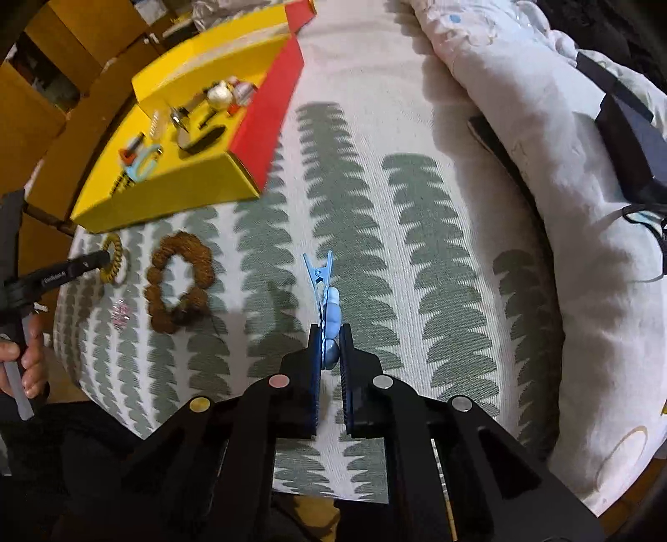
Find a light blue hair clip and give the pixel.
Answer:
[323,271]

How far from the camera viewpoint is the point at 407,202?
0.192 metres

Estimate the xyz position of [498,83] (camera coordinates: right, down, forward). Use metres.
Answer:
(0.136, -0.148, 0.133)

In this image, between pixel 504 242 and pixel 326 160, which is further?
pixel 326 160

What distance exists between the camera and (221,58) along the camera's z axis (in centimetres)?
27.3

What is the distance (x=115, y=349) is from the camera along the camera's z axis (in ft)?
0.722

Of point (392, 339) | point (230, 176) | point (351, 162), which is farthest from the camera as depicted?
point (351, 162)

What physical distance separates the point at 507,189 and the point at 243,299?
0.248m

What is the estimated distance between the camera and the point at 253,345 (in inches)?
7.31

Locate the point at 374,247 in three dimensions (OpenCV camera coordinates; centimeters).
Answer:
(3.2, -1.5, 18.5)

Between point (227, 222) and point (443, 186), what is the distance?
0.189 metres

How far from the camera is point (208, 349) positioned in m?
0.193

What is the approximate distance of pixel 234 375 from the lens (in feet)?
0.596

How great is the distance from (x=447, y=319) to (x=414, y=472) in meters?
0.134

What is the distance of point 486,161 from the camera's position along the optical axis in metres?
0.195

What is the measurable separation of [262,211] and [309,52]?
29.2 centimetres

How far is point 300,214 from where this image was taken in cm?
20.1

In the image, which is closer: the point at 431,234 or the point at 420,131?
the point at 431,234
